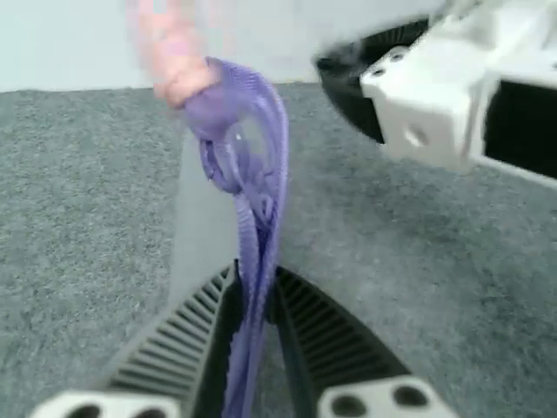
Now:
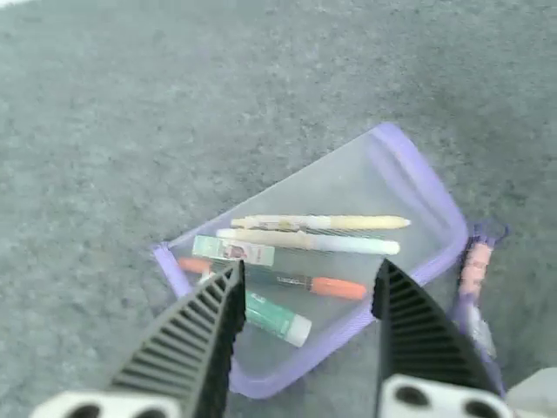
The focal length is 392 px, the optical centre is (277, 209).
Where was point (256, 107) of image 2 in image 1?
[315, 207]
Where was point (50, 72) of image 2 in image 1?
[144, 145]
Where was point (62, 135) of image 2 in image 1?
[142, 200]
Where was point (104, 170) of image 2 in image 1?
[171, 238]
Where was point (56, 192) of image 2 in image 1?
[126, 249]
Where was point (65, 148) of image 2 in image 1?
[143, 212]
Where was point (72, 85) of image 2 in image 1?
[160, 160]
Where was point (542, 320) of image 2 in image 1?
out of view
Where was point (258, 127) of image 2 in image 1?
[314, 226]
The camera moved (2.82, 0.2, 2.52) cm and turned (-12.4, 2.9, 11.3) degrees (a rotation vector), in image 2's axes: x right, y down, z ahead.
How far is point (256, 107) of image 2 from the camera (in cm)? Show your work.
In image 1: (315, 207)
Lens distortion: small
Without the rotation = (315, 207) rotated by (12.4, -2.9, -11.3) degrees = (286, 116)
Parallax in x = 286 - 256 = 30 px
Pixels from centre = 286 - 277 = 9 px
Depth = (focal length × move right - pixels from centre × move ahead) / parallax = (392 × 2.82 - 9 × 2.52) / 30 = (1105.44 - 22.68) / 30 = 1082.76 / 30 = 36.1 cm
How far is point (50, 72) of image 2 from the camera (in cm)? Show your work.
In image 1: (144, 145)
Lens distortion: small
Without the rotation = (144, 145) rotated by (12.4, -2.9, -11.3) degrees = (94, 84)
Parallax in x = 94 - 50 = 44 px
Pixels from centre = 94 - 277 = -183 px
Depth = (focal length × move right - pixels from centre × move ahead) / parallax = (392 × 2.82 - (-183) × 2.52) / 44 = (1105.44 - (-461.16)) / 44 = 1566.6 / 44 = 35.6 cm
